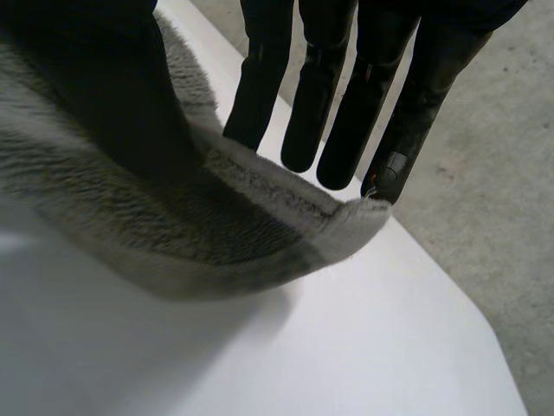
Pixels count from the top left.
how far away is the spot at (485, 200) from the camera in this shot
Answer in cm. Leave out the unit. 52.9
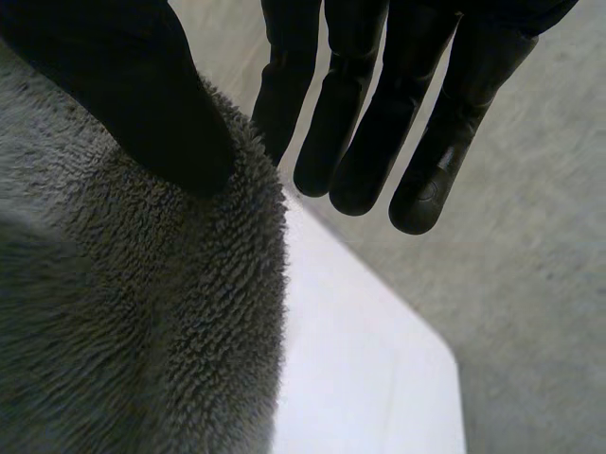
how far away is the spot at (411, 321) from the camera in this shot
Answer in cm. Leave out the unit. 65.3
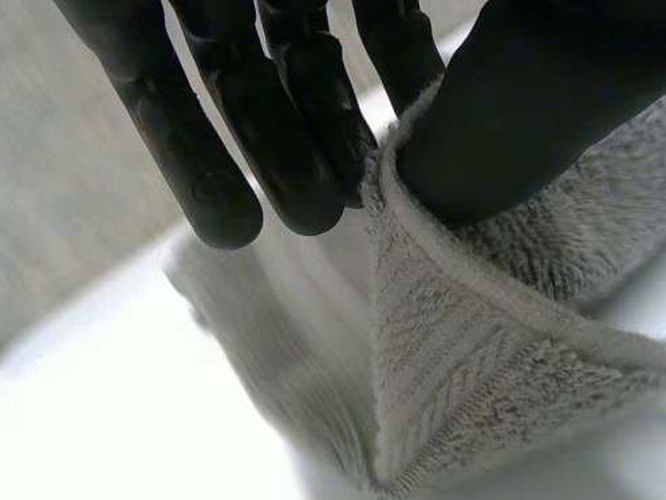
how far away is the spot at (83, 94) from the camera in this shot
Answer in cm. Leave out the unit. 59.5
